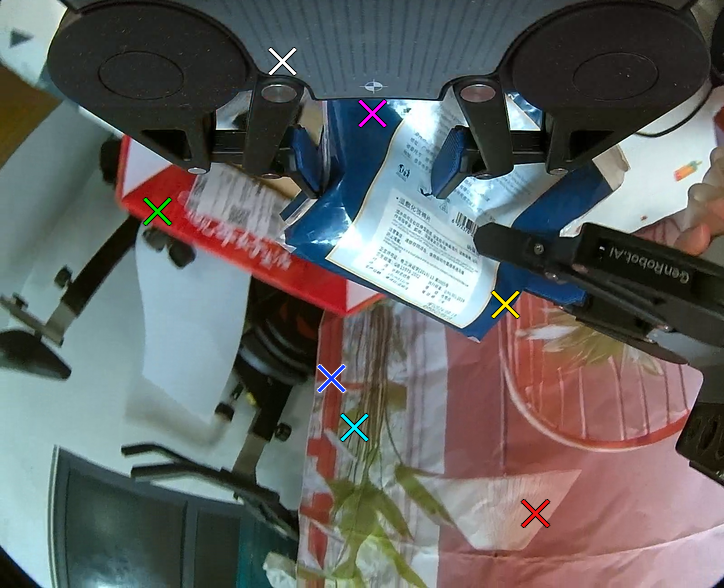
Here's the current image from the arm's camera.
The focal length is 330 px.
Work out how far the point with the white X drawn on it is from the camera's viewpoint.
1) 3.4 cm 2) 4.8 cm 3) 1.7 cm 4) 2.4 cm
2) 4.8 cm
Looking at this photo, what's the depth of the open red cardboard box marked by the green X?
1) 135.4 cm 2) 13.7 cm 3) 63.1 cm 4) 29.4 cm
4) 29.4 cm
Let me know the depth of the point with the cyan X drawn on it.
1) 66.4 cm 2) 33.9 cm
1) 66.4 cm
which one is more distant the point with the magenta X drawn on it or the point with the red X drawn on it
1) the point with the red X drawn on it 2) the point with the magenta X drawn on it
1) the point with the red X drawn on it
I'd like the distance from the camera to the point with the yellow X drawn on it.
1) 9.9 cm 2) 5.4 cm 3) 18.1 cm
3) 18.1 cm
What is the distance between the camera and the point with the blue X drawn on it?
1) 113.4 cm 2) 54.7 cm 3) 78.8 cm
3) 78.8 cm
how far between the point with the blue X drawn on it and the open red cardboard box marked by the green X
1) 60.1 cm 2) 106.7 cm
1) 60.1 cm
